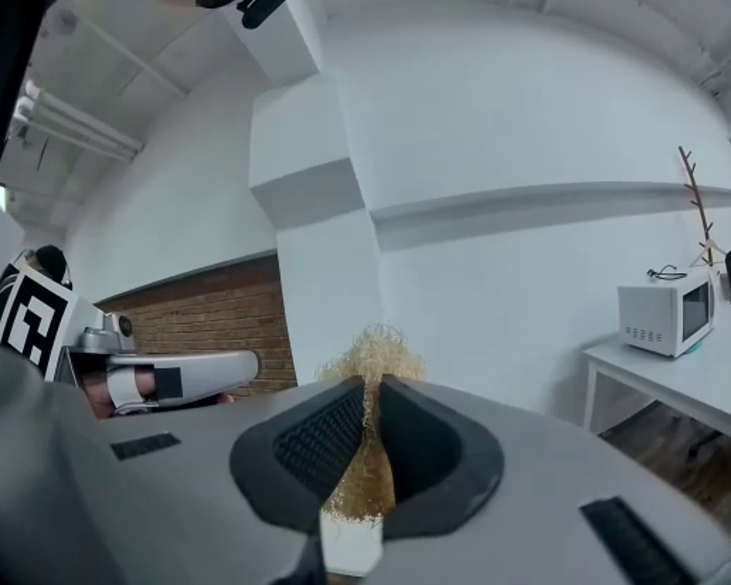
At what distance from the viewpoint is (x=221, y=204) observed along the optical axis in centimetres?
91.1

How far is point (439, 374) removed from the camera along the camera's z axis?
0.857m

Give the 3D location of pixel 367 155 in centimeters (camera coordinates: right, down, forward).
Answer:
(0.5, -53.3, 73.5)

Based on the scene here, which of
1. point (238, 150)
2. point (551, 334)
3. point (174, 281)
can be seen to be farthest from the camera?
point (174, 281)

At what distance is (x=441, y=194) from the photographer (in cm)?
69.4

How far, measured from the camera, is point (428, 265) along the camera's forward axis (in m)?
0.846

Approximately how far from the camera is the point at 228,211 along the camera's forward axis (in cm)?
90.3

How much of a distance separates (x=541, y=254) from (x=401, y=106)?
2.863ft

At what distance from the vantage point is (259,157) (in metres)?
0.656

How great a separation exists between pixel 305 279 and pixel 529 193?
3.212 feet

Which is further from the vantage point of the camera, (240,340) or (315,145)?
(240,340)

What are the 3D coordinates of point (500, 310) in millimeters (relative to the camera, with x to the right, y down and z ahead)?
(553, 86, 797)

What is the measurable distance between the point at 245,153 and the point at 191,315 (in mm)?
996

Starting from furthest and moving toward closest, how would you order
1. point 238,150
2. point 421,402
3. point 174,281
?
point 174,281 → point 238,150 → point 421,402

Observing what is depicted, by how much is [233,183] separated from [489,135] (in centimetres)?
119.0

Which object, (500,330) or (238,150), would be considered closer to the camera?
(500,330)

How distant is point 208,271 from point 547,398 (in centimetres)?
185.7

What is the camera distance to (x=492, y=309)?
2.637 feet

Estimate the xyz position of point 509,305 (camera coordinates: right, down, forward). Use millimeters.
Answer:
(591, 64, 789)

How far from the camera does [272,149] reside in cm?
64.5

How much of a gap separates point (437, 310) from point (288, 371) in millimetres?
759

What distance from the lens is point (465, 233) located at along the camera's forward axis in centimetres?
81.0

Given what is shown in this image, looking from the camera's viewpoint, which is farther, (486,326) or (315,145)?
(486,326)
